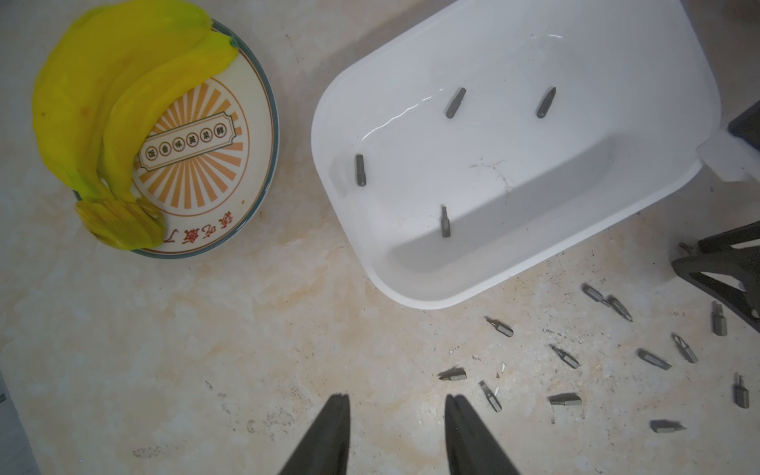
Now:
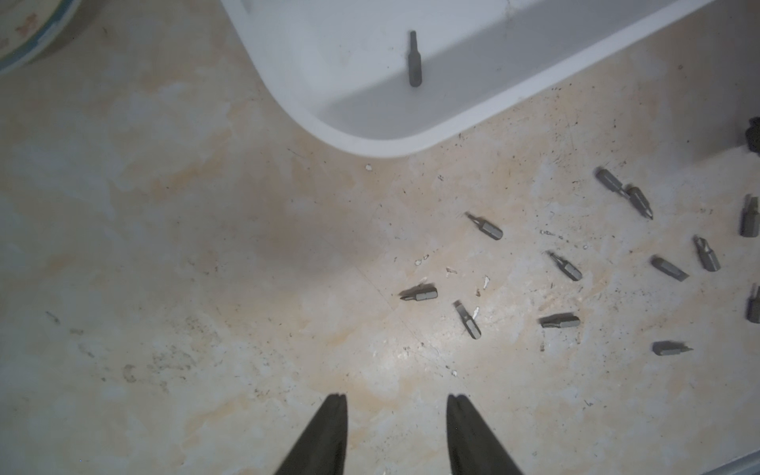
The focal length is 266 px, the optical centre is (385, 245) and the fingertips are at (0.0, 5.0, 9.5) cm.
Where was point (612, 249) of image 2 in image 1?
[603, 343]
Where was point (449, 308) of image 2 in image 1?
[476, 386]
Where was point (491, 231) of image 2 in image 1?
[504, 331]
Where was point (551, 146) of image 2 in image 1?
[545, 270]
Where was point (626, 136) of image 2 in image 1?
[603, 261]
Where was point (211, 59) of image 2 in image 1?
[319, 225]
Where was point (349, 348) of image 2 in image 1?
[401, 414]
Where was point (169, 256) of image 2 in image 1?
[283, 345]
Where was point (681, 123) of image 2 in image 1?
[646, 250]
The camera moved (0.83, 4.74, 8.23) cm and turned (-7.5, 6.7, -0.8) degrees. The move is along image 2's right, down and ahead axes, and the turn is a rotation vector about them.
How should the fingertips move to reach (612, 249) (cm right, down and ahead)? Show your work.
In image 1: (603, 343)
Lens distortion: small
With the camera's turn undone = (603, 343) rotated by (7.5, -6.7, 0.8) degrees = (548, 301)
Disparity in x = 548 − 612 = -64 px
Pixels from centre = 548 − 385 = 163 px
Depth = (focal length × move right − pixels from centre × move ahead) ÷ disparity = (266 × 0.83 − 163 × 8.23) ÷ (-64) = (220.78 − 1341.49) ÷ (-64) = -1120.71 ÷ (-64) = 17.5 cm
Right of the camera = (x − centre x) × depth ÷ focal length = (612 − 385) × 17.5 ÷ 266 = 14.9 cm
Down from the camera = (y − centre y) × depth ÷ focal length = (249 − 245) × 17.5 ÷ 266 = 0.3 cm
From the fingertips = (right, down, depth) − fingertips = (14.9, 0.3, 17.5) − (0.0, 5.0, 9.5) = (14.9, -4.7, 8.0) cm
Would closing now pinch that exact spot? no
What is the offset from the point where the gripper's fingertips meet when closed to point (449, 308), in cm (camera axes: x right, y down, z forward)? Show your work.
In image 1: (476, 386)
Lens distortion: small, but non-square pixels can throw off triangulation
Depth by eye ≈ 17.7 cm
Right of the camera ≈ 4.3 cm
Down from the camera ≈ 3.9 cm
From the fingertips = (right, down, depth) − fingertips = (4.3, 3.9, 17.7) − (0.0, 5.0, 9.5) = (4.3, -1.1, 8.2) cm
Would closing now pinch that exact spot? no
